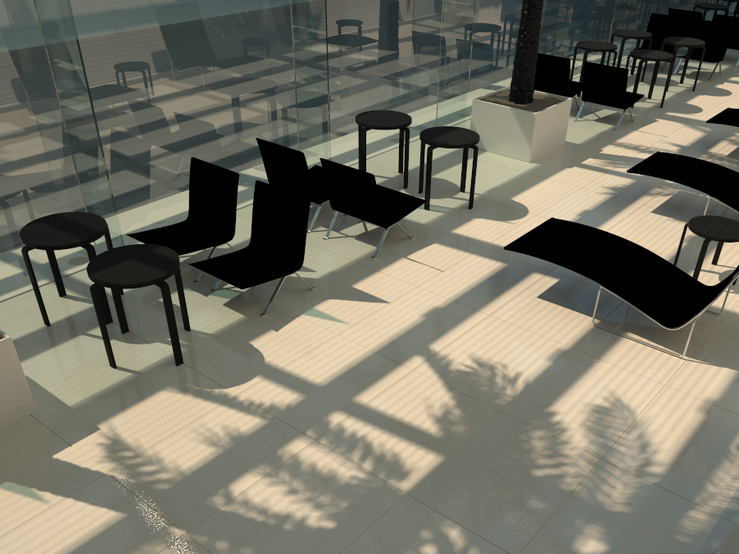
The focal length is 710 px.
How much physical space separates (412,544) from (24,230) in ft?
13.7

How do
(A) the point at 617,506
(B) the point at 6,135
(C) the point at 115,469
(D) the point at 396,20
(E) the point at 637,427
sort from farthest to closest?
(D) the point at 396,20 > (B) the point at 6,135 > (E) the point at 637,427 > (C) the point at 115,469 > (A) the point at 617,506

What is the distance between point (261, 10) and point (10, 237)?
11.4 feet

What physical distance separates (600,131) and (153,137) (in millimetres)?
6880

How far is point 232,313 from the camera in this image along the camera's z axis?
21.2 ft

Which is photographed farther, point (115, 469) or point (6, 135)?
point (6, 135)

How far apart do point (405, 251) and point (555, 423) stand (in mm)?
2997

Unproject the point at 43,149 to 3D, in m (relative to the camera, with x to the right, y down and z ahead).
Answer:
(-2.84, -1.08, 6.58)

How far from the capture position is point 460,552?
402 centimetres

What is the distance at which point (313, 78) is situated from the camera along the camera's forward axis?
8.46 meters

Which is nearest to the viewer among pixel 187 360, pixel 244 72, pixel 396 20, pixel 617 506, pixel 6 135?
pixel 617 506

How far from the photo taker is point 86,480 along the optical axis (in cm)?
457

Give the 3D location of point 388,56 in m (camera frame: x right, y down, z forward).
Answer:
(0.26, -2.78, 9.80)

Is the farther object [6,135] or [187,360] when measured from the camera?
[6,135]

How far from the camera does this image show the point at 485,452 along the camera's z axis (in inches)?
189

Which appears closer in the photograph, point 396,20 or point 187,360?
point 187,360

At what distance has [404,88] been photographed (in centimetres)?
1025

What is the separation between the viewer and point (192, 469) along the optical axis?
183 inches

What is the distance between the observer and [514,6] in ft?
38.6

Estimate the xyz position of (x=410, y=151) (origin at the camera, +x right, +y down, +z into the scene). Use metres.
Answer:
(0.58, -1.72, 10.39)

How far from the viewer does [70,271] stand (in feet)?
23.2

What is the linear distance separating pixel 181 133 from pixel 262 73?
48.0 inches

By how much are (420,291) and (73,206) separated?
10.9 feet
